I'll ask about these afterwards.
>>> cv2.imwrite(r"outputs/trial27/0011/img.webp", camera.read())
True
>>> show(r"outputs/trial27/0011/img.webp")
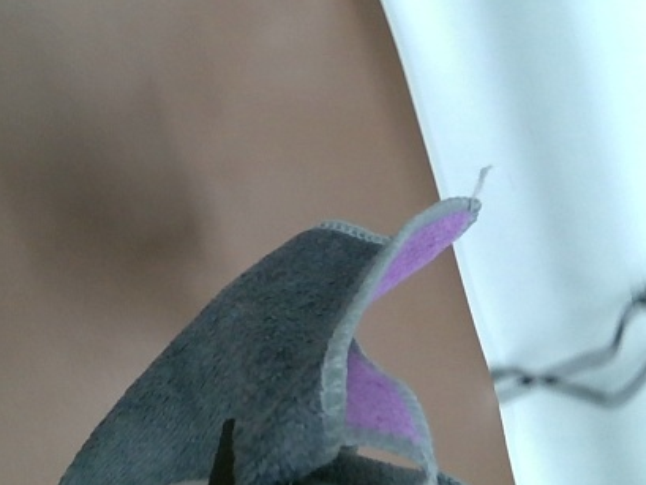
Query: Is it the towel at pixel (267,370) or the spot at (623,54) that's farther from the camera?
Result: The spot at (623,54), I'd say.
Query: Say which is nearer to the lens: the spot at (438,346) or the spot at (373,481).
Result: It looks like the spot at (373,481) is nearer.
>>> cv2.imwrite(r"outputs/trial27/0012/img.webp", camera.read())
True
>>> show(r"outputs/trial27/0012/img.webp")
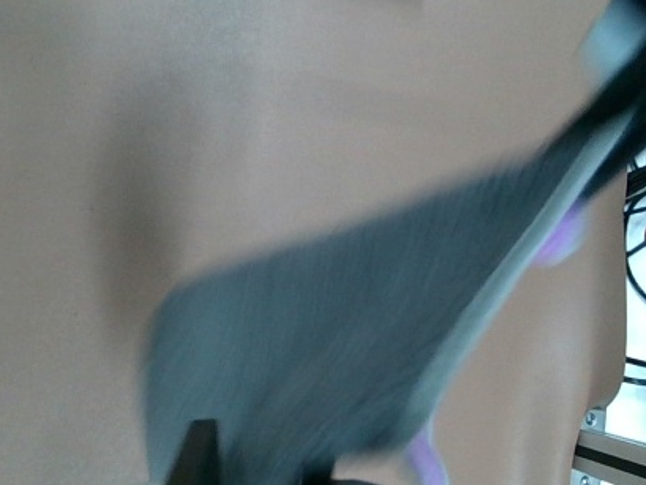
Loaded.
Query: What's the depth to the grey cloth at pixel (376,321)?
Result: Around 165 mm.
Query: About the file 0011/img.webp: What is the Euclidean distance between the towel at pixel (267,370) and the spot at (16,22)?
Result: That's roughly 386 mm.
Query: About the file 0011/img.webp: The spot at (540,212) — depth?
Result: 563 mm from the camera.
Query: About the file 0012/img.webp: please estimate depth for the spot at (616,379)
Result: It's roughly 613 mm from the lens.
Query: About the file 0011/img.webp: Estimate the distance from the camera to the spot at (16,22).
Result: Looks like 423 mm.
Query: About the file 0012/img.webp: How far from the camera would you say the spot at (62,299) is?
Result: Around 454 mm.
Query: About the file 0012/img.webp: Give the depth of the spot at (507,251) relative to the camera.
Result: It's roughly 165 mm from the lens.
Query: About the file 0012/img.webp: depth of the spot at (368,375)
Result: It's about 156 mm away.
